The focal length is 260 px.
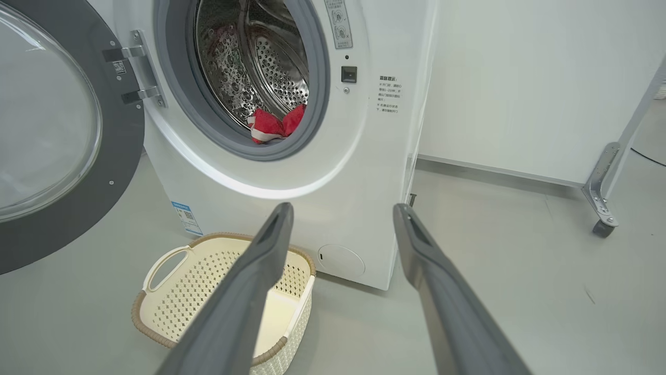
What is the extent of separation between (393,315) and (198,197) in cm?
50.1

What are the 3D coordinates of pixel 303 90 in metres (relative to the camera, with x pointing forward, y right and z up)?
(0.708, -0.080, 0.266)

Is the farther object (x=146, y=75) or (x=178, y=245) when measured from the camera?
(x=178, y=245)

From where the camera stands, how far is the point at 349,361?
44.8 centimetres

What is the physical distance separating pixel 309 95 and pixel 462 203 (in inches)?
26.25

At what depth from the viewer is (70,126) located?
362mm

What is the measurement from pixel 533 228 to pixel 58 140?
3.508ft

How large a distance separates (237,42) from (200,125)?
0.301m

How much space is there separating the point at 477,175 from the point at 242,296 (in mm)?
1066

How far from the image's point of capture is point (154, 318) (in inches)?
16.50

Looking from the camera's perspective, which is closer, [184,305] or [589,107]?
[184,305]

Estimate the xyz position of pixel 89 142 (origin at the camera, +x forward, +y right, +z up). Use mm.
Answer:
(384, -381, 69)

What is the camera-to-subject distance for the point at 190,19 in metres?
0.433

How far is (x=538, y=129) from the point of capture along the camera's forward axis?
0.756 m

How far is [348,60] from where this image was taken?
33.2 centimetres

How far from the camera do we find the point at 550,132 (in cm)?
74.8

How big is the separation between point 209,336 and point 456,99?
2.951 feet

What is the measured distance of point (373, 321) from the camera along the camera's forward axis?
510 millimetres

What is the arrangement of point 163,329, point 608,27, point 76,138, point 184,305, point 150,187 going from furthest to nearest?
point 150,187
point 608,27
point 184,305
point 163,329
point 76,138

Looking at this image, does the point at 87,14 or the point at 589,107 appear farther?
the point at 589,107

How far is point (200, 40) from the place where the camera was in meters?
0.486

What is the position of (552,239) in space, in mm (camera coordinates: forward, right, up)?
(689, 614, -149)

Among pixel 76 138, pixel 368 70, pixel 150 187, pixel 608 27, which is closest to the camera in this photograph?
pixel 368 70
